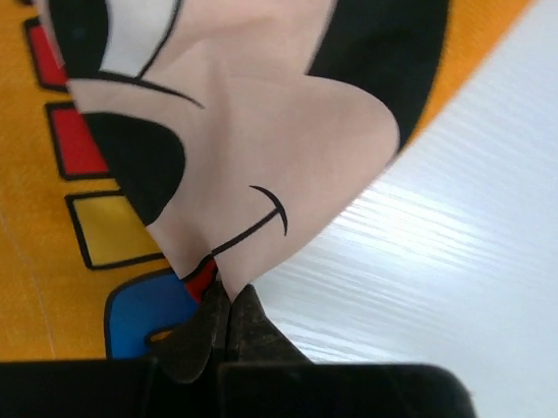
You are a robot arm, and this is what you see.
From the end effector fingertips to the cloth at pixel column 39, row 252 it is 6.8 centimetres.
